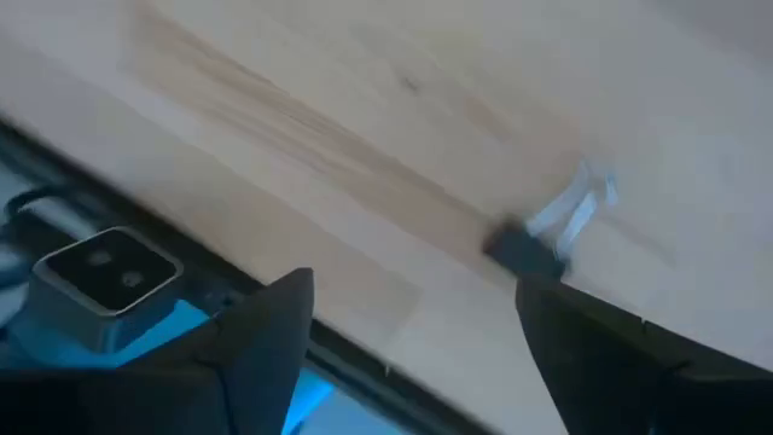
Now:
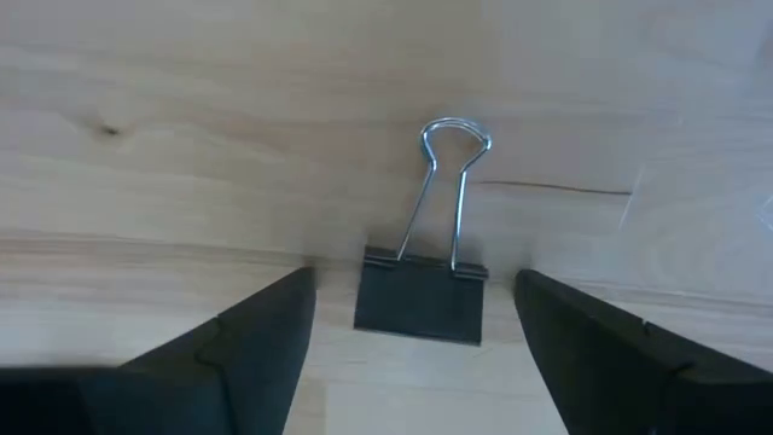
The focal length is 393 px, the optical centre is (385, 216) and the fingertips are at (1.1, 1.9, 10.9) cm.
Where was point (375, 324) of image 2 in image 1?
[494, 258]
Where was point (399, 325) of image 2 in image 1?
[511, 265]
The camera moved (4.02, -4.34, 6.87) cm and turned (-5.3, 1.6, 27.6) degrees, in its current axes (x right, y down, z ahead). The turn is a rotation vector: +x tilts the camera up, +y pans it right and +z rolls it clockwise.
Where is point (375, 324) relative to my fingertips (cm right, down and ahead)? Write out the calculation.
Match in image 1: (494, 258)
Lens distortion: small
Corrected for the turn = (494, 258) rotated by (5.3, -1.6, -27.6) degrees = (481, 170)
Disparity in y = 170 - 324 = -154 px
Pixels from centre = 170 - 216 = -46 px
Depth = (focal length * move down - pixels from centre * move ahead) / disparity = (393 * (-4.34) - (-46) * 6.87) / (-154) = (-1705.62 - (-316.02)) / (-154) = -1389.6 / (-154) = 9.0 cm
Right of the camera = (x - centre x) * depth / focal length = (375 - 385) * 9.0 / 393 = -0.2 cm
Down from the camera = (y - centre y) * depth / focal length = (324 - 216) * 9.0 / 393 = 2.5 cm
From the fingertips = (right, down, depth) - fingertips = (-0.2, 2.5, 9.0) - (1.1, 1.9, 10.9) = (-1.3, 0.6, -1.9) cm
Would closing now pinch that exact spot? yes
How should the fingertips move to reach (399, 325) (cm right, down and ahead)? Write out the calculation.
Match in image 1: (511, 265)
Lens distortion: small
Corrected for the turn = (511, 265) rotated by (5.3, -1.6, -27.6) degrees = (499, 169)
Disparity in y = 169 - 325 = -156 px
Pixels from centre = 169 - 216 = -47 px
Depth = (focal length * move down - pixels from centre * move ahead) / disparity = (393 * (-4.34) - (-47) * 6.87) / (-156) = (-1705.62 - (-322.89)) / (-156) = -1382.73 / (-156) = 8.9 cm
Right of the camera = (x - centre x) * depth / focal length = (399 - 385) * 8.9 / 393 = 0.3 cm
Down from the camera = (y - centre y) * depth / focal length = (325 - 216) * 8.9 / 393 = 2.5 cm
From the fingertips = (right, down, depth) - fingertips = (0.3, 2.5, 8.9) - (1.1, 1.9, 10.9) = (-0.8, 0.6, -2.0) cm
Would closing now pinch that exact spot? yes
